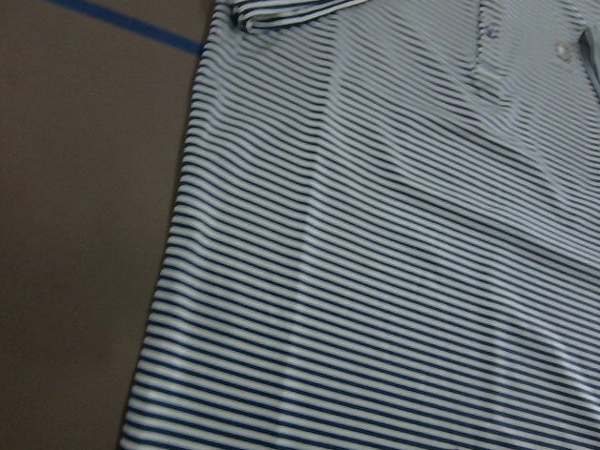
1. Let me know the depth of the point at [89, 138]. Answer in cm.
Roughly 24.5 centimetres.
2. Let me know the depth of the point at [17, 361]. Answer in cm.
Roughly 20.7 centimetres.
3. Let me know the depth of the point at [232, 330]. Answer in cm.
Roughly 24.9 centimetres.
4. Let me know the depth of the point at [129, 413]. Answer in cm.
Roughly 21.9 centimetres.
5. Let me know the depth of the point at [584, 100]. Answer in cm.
Roughly 41.8 centimetres.
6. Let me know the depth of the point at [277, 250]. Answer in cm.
Roughly 27.0 centimetres.
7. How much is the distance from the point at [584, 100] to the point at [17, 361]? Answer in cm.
Around 48.8 centimetres, point to point.
